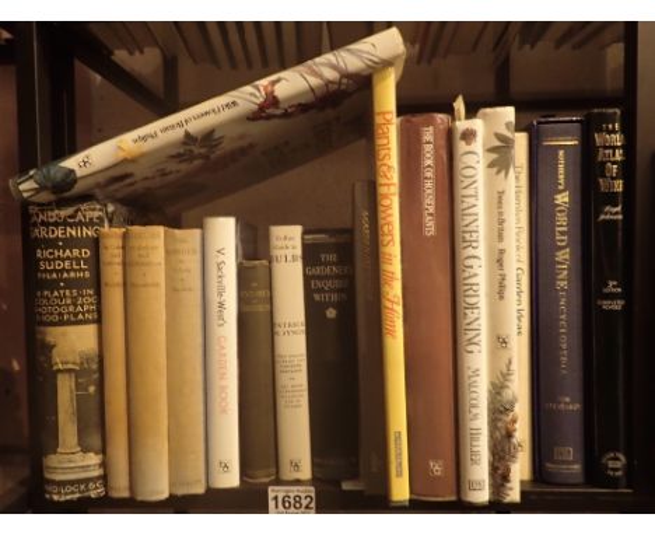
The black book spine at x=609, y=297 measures one inch across.
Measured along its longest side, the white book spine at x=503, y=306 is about eleven inches.
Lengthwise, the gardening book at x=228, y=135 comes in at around twelve inches.
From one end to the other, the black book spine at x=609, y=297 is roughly eleven inches.
